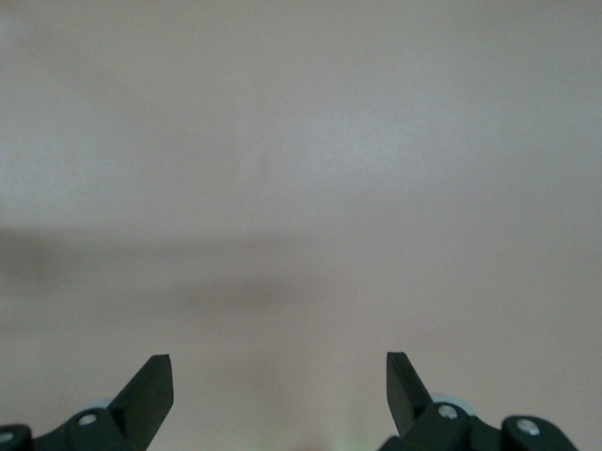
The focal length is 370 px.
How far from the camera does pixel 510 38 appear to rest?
0.626 metres

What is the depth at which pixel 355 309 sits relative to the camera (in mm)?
694

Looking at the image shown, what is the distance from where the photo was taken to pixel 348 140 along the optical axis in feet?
2.151

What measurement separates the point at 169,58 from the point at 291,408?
702 mm

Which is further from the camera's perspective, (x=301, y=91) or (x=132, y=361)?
(x=132, y=361)

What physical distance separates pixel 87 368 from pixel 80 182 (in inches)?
14.63

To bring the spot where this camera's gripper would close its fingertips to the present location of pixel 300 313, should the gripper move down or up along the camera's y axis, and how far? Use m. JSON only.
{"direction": "down", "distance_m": 0.106}

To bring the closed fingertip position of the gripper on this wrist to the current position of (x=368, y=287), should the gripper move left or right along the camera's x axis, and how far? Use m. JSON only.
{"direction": "right", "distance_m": 0.133}

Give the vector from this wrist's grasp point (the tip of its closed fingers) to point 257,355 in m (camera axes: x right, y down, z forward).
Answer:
(-0.080, 0.193, 0.547)

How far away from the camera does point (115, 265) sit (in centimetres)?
69.6

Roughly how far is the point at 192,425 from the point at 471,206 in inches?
27.40

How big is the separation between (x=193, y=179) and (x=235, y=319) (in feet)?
0.913

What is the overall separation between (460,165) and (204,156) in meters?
0.465

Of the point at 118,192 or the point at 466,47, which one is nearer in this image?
the point at 466,47

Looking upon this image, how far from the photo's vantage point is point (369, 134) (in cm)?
65.3

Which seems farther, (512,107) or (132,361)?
(132,361)

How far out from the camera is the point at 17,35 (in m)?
0.648

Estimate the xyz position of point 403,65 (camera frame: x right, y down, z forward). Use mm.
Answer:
(175, -285, 637)

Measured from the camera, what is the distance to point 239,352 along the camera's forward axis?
0.711 meters

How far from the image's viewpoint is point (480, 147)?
65.1 centimetres

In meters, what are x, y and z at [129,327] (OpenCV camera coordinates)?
(-0.342, 0.198, 0.711)

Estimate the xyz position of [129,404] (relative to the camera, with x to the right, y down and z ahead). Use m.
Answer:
(-0.055, 0.056, 0.114)

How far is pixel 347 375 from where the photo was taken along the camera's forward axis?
0.711 m

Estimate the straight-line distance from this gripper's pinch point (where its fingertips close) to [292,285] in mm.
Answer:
530

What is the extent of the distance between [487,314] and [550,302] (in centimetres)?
12.0
